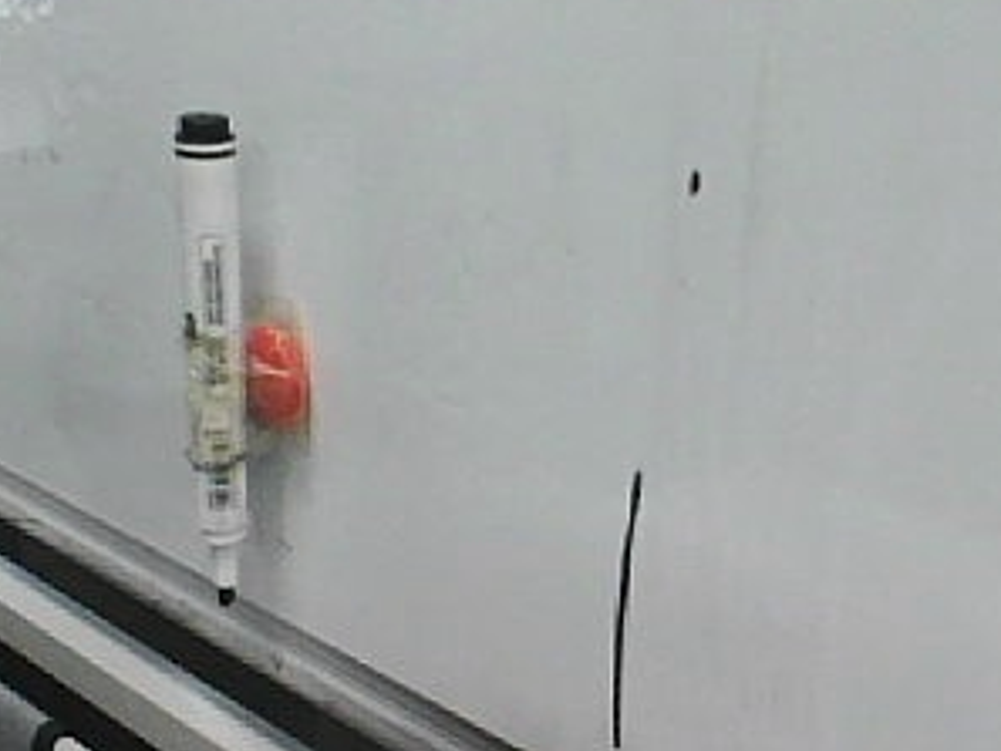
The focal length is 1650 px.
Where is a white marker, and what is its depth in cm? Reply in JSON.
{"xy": [207, 146], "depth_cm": 40.4}
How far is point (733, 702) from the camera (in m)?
0.35
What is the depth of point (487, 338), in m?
0.38
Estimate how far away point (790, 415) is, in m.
0.32
